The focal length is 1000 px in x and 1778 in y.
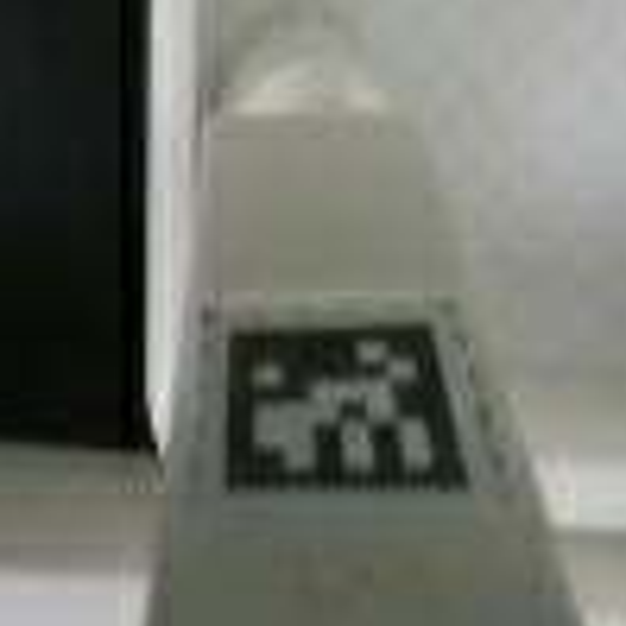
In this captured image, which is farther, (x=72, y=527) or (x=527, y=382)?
(x=527, y=382)

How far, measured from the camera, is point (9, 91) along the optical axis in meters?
0.177

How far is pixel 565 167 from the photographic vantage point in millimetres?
186

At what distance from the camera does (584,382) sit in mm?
193

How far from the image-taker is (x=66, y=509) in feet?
0.561

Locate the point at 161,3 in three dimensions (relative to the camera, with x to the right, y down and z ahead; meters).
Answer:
(-0.025, -0.029, 0.164)

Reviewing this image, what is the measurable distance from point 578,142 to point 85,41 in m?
0.090

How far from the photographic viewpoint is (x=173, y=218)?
0.556 feet

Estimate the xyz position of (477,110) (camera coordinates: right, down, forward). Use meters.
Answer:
(0.030, -0.021, 0.182)

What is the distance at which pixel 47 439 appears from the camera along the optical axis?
0.618ft

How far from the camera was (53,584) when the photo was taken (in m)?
0.164

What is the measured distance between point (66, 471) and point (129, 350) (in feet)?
0.060

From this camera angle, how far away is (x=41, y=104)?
7.00 inches

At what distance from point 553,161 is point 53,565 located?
0.098m

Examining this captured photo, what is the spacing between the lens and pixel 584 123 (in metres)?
0.185

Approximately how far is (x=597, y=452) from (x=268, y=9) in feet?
0.243

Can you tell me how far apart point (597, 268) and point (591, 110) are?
17 mm

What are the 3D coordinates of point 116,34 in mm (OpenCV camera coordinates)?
(-35, -28, 177)
